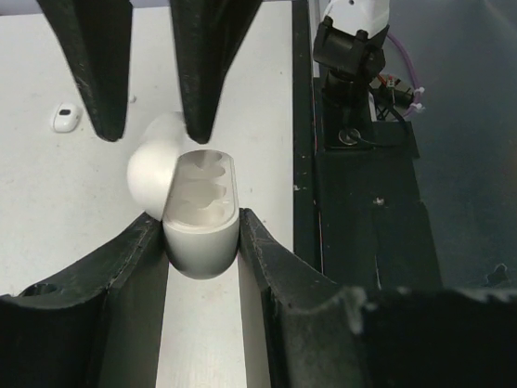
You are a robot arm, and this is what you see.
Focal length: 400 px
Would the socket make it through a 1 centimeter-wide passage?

no

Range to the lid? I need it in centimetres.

About 12.2 centimeters from the camera.

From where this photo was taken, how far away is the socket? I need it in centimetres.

The socket sits about 12.7 centimeters away.

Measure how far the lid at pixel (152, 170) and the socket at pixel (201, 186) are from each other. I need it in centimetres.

Close to 1.6 centimeters.

